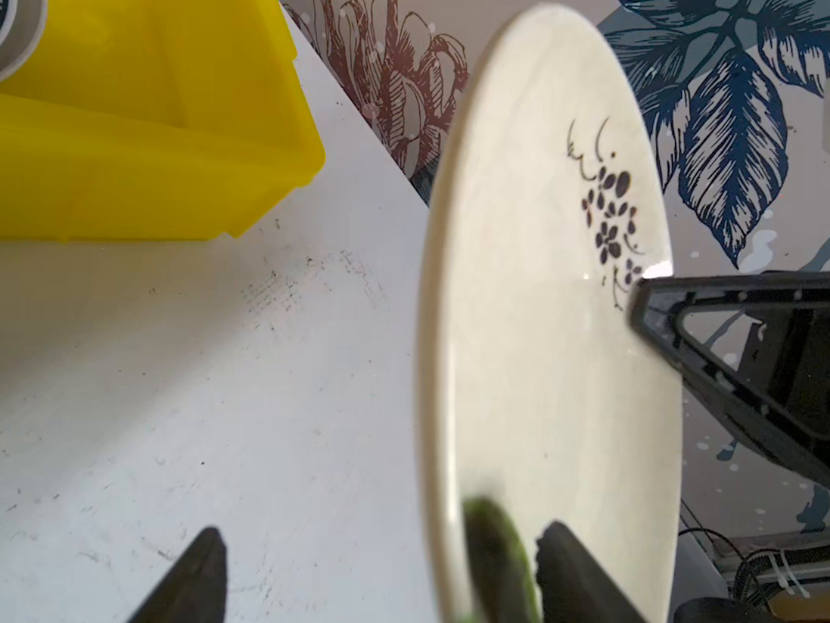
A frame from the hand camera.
In a straight line, how far is the yellow plastic bin at pixel 129,10 from the fingertips? -> roughly 37.9 centimeters
